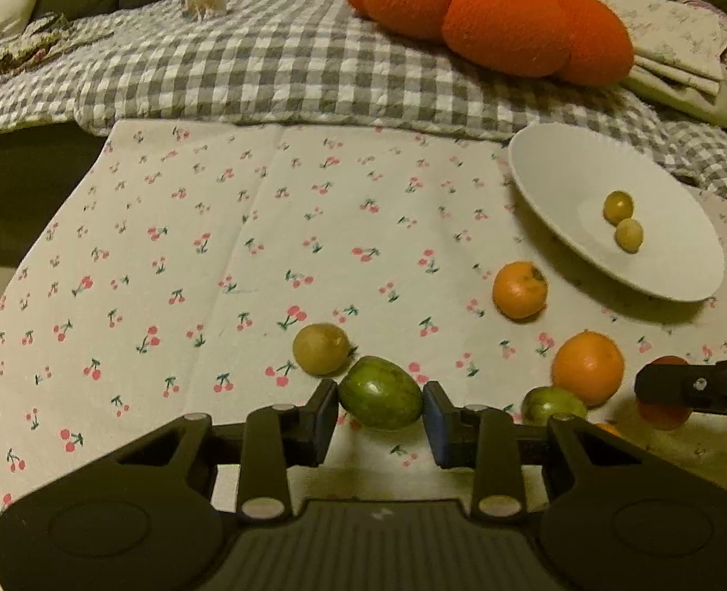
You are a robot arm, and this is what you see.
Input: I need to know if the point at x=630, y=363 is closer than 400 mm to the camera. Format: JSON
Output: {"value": true}
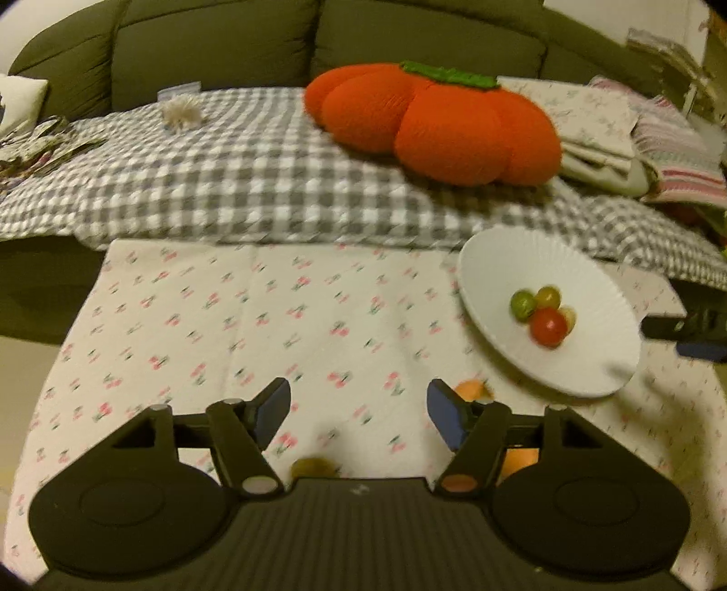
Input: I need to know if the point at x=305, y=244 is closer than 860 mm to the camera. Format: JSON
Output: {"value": true}
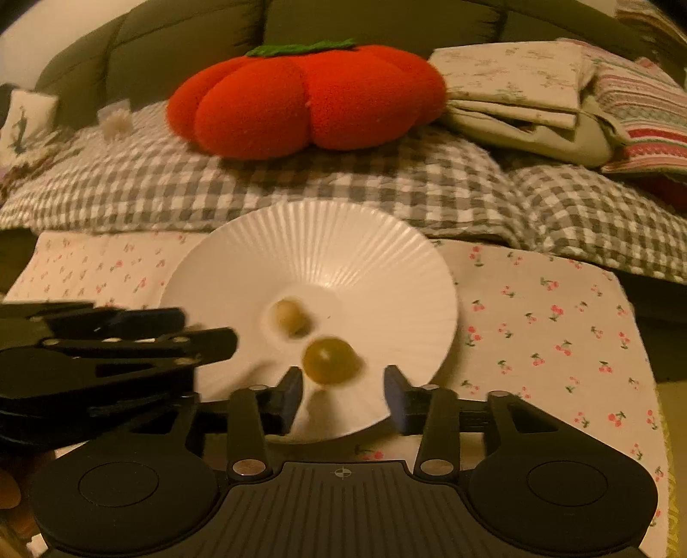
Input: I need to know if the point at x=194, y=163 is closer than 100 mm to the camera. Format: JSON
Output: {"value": false}
